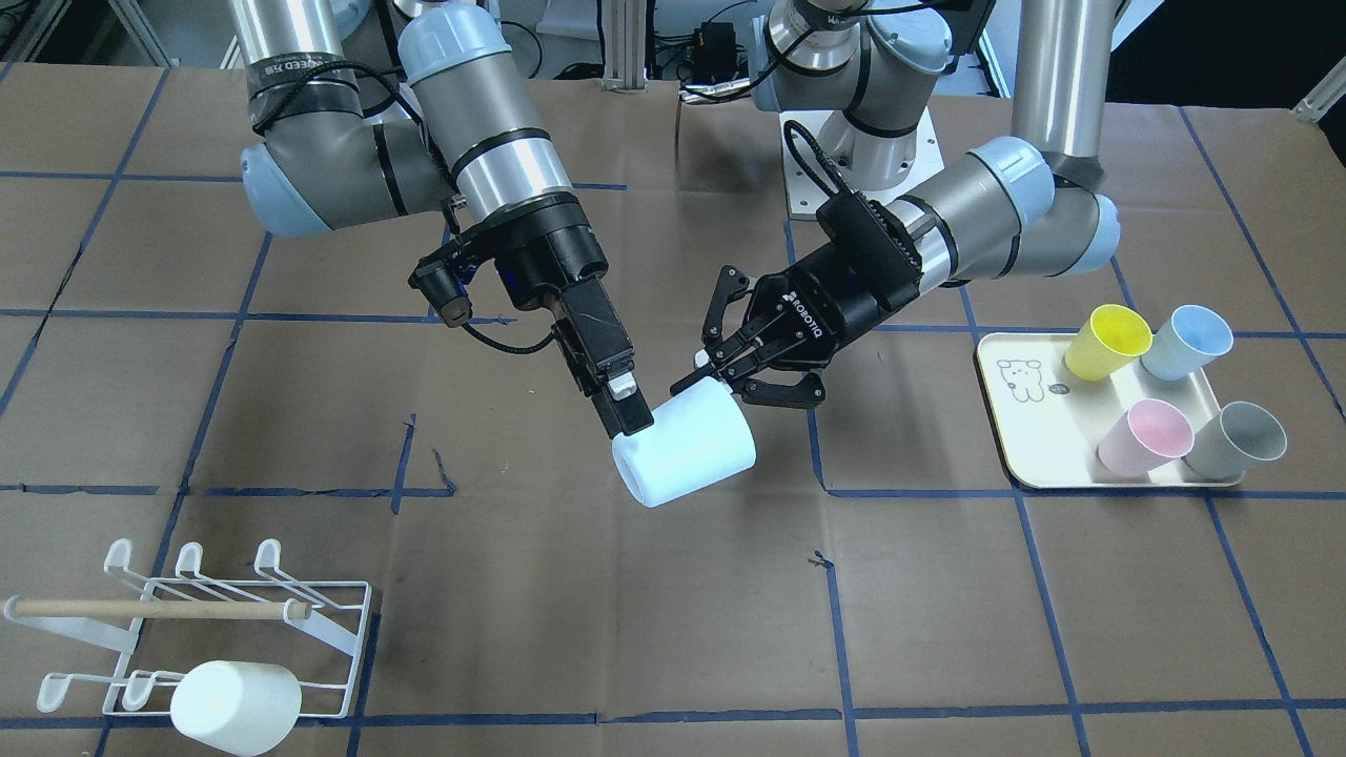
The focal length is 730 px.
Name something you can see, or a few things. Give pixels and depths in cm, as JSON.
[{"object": "aluminium frame post", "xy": [625, 21], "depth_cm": 109.3}, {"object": "grey cup", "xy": [1241, 437], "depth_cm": 88.2}, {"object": "black power adapter", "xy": [718, 55], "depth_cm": 221.8}, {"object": "pink cup", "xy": [1154, 433], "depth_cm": 88.0}]
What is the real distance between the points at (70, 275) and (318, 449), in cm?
44.2
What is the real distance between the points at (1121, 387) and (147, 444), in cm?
120.5
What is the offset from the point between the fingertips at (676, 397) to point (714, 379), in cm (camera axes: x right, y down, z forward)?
2.7, -1.4, -1.4
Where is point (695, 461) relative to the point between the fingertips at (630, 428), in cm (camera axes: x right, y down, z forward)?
4.7, 2.2, -1.6
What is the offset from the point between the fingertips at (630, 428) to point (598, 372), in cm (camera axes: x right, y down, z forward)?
-1.7, -4.0, -5.7
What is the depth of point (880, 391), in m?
0.94
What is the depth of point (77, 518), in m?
0.81
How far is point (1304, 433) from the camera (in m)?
0.93
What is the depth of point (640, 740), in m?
0.72
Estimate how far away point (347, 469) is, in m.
0.85
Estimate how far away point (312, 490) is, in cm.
83.6
